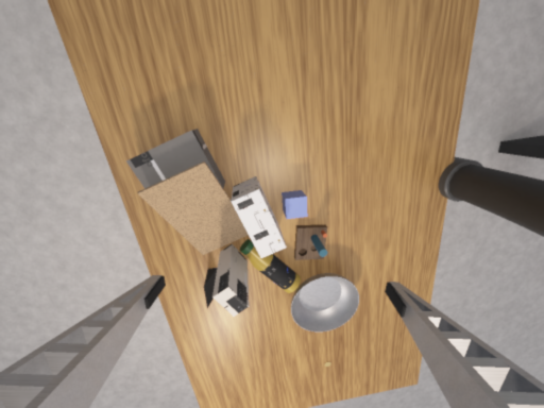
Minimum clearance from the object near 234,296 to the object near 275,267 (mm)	11
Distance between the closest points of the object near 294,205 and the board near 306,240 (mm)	37
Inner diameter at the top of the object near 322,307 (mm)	157
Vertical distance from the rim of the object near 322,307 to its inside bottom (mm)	37
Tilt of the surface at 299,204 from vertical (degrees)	90
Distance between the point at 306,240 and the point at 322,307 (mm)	201
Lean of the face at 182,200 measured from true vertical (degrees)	67
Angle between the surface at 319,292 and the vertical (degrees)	90
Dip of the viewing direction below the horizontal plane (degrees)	68
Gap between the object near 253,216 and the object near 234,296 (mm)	55
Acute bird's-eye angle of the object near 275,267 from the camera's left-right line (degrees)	46
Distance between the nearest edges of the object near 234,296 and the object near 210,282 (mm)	30
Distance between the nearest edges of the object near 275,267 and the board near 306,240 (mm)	20
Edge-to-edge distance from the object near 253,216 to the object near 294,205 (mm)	20
